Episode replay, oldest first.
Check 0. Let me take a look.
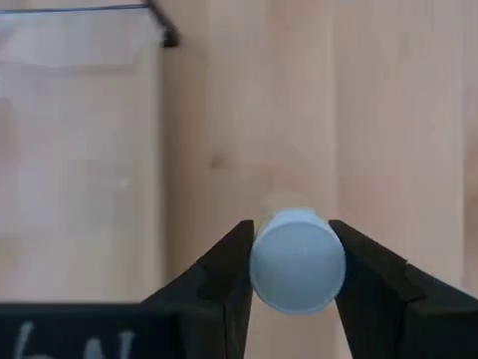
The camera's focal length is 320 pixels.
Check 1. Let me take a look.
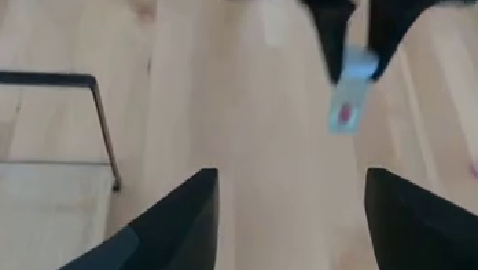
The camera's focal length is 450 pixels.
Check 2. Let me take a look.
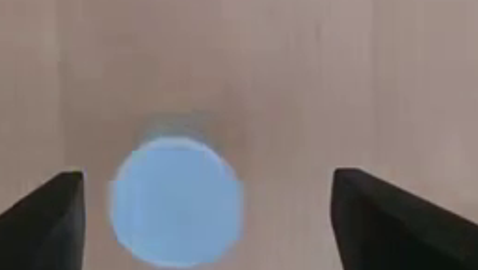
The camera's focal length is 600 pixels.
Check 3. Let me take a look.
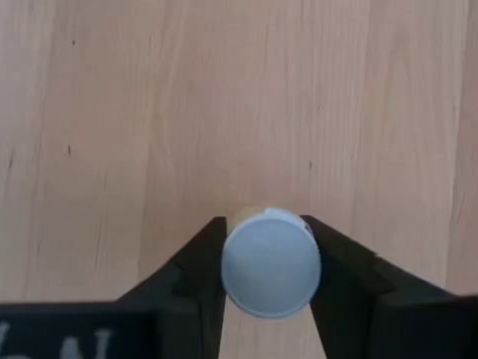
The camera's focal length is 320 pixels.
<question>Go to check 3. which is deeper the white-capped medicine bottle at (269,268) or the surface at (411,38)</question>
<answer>the surface at (411,38)</answer>
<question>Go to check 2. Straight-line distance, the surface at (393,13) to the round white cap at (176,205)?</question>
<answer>9.9 centimeters</answer>
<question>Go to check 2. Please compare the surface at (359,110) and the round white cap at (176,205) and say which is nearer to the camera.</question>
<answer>the round white cap at (176,205)</answer>
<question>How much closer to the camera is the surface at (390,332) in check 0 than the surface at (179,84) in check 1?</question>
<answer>47.1 centimeters</answer>
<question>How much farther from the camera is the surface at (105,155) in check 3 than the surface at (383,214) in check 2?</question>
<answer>4.7 centimeters</answer>
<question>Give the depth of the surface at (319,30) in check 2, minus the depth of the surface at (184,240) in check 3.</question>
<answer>3.9 centimeters</answer>
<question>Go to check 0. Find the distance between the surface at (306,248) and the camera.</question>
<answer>8.3 centimeters</answer>
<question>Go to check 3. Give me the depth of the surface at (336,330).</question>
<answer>8.2 centimeters</answer>
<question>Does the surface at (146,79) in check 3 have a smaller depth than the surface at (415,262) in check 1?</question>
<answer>no</answer>
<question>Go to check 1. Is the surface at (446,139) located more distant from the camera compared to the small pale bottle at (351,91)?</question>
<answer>yes</answer>
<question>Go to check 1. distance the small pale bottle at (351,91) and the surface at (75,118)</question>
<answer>31.9 centimeters</answer>
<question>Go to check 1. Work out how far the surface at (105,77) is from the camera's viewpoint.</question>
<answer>52.7 centimeters</answer>
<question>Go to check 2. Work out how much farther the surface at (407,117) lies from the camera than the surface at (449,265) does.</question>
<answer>10.9 centimeters</answer>
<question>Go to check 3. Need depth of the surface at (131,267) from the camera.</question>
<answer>14.2 centimeters</answer>
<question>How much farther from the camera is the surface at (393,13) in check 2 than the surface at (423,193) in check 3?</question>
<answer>3.5 centimeters</answer>
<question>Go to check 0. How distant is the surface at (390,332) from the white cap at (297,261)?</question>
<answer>2.8 centimeters</answer>
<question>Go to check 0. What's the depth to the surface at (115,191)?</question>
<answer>21.3 centimeters</answer>
